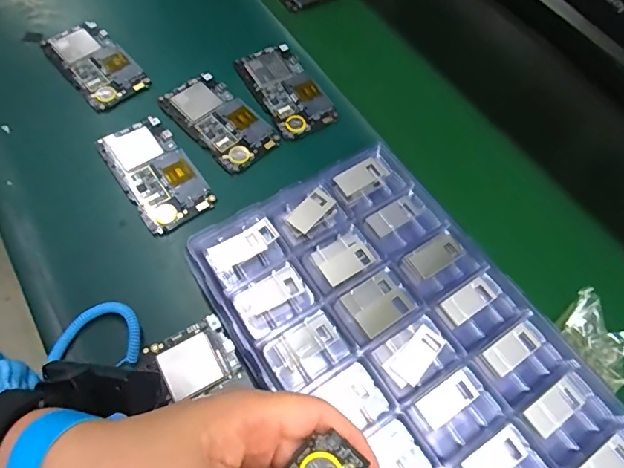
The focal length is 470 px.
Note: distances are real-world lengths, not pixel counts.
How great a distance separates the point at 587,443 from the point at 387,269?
183 millimetres

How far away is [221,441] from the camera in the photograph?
19.9 centimetres

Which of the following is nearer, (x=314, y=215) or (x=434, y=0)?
(x=314, y=215)

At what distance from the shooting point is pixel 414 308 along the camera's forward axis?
1.181 ft

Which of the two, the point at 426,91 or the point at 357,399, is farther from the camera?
the point at 426,91

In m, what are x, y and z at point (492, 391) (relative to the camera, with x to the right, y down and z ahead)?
(0.130, 0.114, 0.337)

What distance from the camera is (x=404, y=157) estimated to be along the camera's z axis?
0.670 m

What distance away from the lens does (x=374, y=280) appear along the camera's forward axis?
37.2cm

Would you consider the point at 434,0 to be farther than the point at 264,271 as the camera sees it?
Yes

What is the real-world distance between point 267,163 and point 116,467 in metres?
0.321

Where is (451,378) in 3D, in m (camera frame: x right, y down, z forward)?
(0.102, 0.105, 0.340)

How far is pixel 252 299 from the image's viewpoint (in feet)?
1.184

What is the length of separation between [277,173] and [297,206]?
0.070 m

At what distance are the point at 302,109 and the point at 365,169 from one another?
0.382 ft

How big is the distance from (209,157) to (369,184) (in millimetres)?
164

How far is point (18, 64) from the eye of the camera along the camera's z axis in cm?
50.8

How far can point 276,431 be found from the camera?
0.210m

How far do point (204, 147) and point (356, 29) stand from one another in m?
0.289

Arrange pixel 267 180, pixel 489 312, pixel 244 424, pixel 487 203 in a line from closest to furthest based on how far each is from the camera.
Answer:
pixel 244 424
pixel 489 312
pixel 267 180
pixel 487 203

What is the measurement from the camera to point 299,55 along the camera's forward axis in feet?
1.740

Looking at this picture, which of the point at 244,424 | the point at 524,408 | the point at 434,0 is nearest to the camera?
the point at 244,424

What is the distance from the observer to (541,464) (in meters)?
0.316

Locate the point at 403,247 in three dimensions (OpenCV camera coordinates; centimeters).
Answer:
(7.7, 1.1, 39.3)
